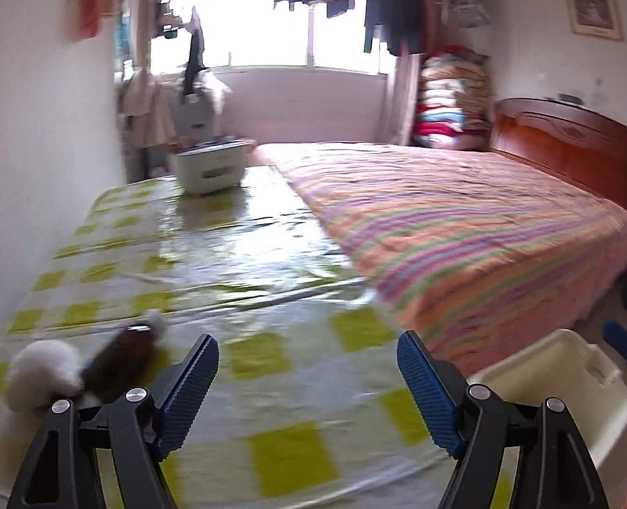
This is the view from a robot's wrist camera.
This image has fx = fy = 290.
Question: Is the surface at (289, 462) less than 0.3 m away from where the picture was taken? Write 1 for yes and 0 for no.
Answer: 1

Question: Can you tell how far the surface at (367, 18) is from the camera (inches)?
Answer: It's roughly 70.9 in from the lens.

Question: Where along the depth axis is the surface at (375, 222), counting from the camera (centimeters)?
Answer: Roughly 53.0 cm from the viewpoint.

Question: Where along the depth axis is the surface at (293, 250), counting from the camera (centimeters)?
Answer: About 44.1 cm from the camera.

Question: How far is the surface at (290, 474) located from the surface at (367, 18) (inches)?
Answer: Roughly 108.0 in in a straight line.

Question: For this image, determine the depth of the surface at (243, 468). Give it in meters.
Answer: Depth: 0.157 m.

